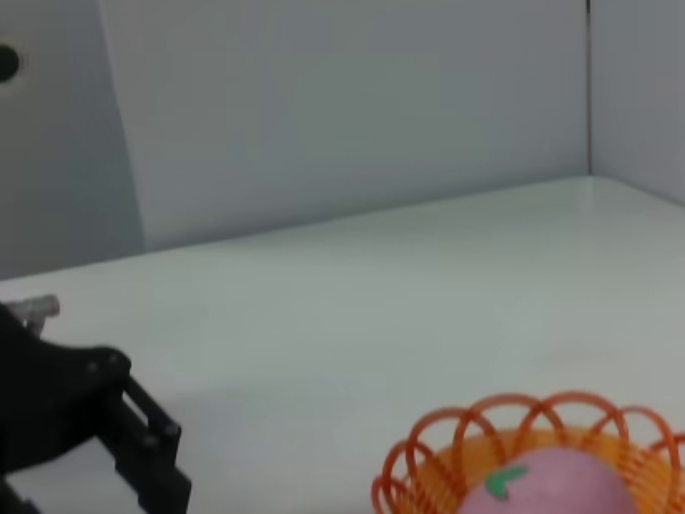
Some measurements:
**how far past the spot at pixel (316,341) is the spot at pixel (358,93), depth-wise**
In this image, the spot at pixel (358,93) is behind the spot at pixel (316,341) by roughly 22.4 cm.

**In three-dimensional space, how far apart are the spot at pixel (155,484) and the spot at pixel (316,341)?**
As the crow flies, the spot at pixel (155,484) to the spot at pixel (316,341) is 25.8 cm.

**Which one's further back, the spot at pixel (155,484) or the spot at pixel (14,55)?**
Comparing how far the spot at pixel (155,484) and the spot at pixel (14,55) are from the camera, the farther is the spot at pixel (14,55).

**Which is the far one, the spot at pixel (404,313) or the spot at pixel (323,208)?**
Comparing the spot at pixel (323,208) and the spot at pixel (404,313), the more distant object is the spot at pixel (323,208).

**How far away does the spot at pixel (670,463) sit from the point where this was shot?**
Looking through the camera, the spot at pixel (670,463) is about 37.9 cm away.

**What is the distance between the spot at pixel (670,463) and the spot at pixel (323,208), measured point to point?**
The direct distance between the spot at pixel (670,463) and the spot at pixel (323,208) works out to 50.8 cm.

